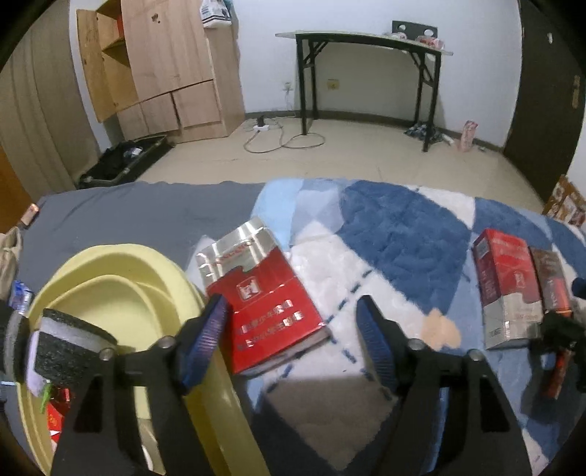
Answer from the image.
closer one? the grey sheet at (128, 216) / the yellow basin at (121, 304) the yellow basin
Distance of pixel (319, 233) relative to the grey sheet at (128, 216) in cm? 22.0 cm
How much distance separates the camera from pixel (302, 386) in cm? 10.4 cm
Is pixel (265, 159) set back farther from the camera than pixel (159, 323)? Reply YES or NO. YES
Estimate the distance from the camera to pixel (132, 104). Answer in cm. 124.9 cm
i need the depth for pixel (405, 76)
Answer in cm. 121.0 cm
Would you say pixel (95, 222) or pixel (319, 233) is farther from the camera? pixel (95, 222)
Quick check: how far is the yellow basin at (121, 304) from pixel (95, 222) in cm? 17.0 cm
